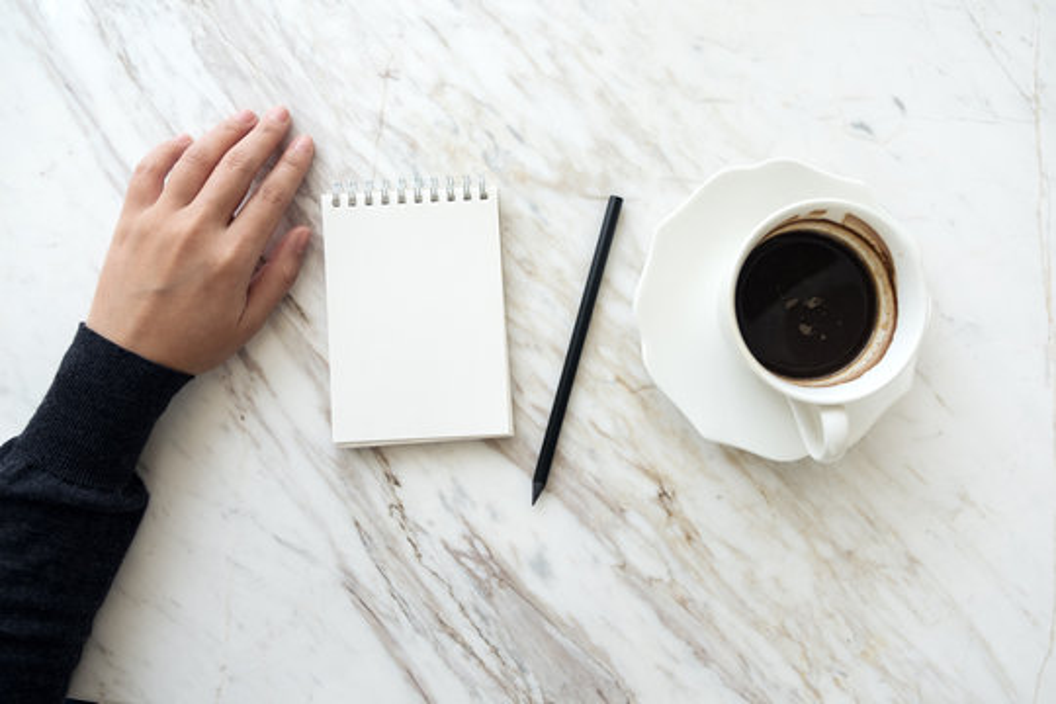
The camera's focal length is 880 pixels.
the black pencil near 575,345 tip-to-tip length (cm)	17.6
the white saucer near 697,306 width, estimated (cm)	14.0
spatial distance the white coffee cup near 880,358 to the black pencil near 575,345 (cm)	15.8
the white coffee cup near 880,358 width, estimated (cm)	9.9
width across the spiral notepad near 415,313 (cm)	9.7
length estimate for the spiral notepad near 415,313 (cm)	14.3
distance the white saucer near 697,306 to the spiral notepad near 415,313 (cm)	15.4
